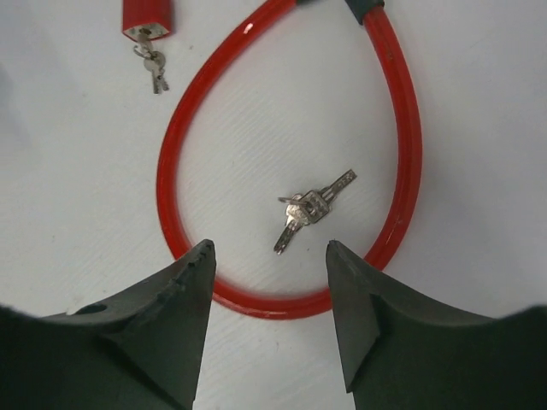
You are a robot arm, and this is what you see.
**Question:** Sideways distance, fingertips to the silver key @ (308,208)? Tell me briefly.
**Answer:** Should be 0.023 meters right.

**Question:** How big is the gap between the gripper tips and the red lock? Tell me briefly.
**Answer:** 0.185 meters in a straight line.

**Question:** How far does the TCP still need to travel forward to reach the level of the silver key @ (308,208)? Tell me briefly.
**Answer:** Approximately 0.051 meters.

